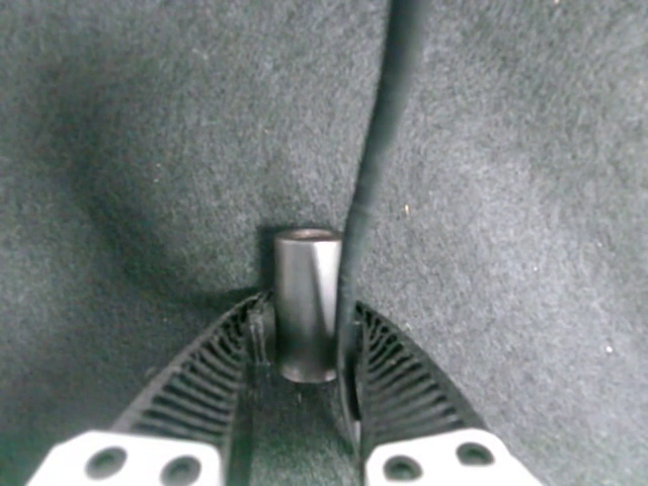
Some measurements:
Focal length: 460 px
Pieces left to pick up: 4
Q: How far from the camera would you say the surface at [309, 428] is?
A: around 151 mm
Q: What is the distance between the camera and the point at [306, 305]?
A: around 122 mm
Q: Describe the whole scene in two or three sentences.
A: A gripper with two dark ribbed fingers on white mounts reaches in from the bottom of the view, with a shiny grey cylinder between the fingertips. A dark cable-like strip runs down from the top, passing in front of the cylinder's right edge. Everything is set against a dark grey, fuzzy surface with a few pale specks on it.
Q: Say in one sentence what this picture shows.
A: A gripper's two ribbed fingers are on either side of a small shiny cylinder on a dark, felt-like surface.
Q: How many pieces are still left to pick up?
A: 4 pieces
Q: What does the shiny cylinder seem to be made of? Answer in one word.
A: Metal
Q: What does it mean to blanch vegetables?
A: Boil them briefly, then cool them quickly
